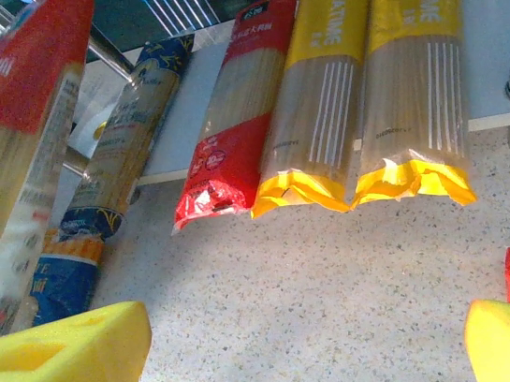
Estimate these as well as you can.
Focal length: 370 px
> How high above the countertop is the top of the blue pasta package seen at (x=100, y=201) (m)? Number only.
0.094
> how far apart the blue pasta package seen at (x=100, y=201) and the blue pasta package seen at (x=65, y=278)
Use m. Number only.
0.116
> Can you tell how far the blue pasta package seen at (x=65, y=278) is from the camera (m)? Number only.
0.405
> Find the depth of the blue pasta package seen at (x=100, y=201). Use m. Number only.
0.364
